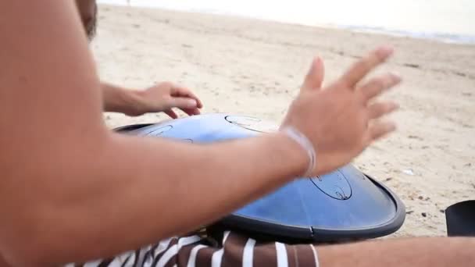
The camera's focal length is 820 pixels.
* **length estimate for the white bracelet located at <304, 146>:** 6.1 cm
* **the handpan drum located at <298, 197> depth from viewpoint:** 137.5 cm
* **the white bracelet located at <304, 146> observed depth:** 102.7 cm
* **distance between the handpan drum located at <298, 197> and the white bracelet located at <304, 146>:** 36.1 cm
